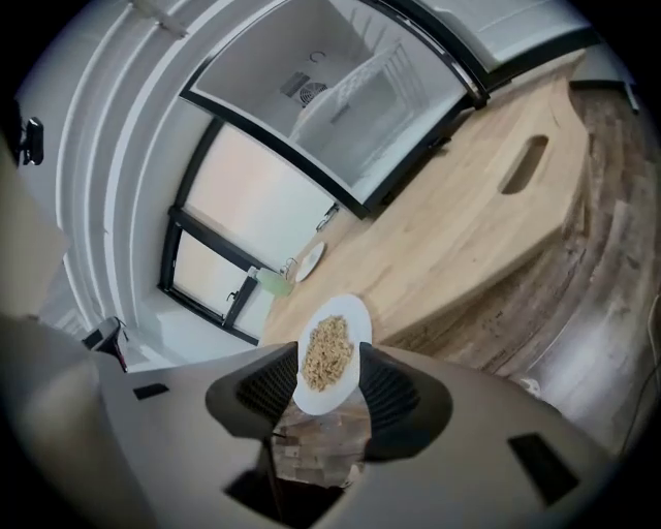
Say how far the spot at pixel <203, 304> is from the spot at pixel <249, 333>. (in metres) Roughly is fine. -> About 0.57 m.
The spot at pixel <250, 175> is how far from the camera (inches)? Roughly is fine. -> About 35 in.
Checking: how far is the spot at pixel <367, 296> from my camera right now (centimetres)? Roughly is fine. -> About 19 cm.
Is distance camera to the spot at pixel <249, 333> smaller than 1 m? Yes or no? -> No.
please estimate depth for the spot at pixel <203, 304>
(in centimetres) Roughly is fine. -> About 134 cm.
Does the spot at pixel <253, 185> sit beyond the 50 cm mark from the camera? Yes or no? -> Yes.
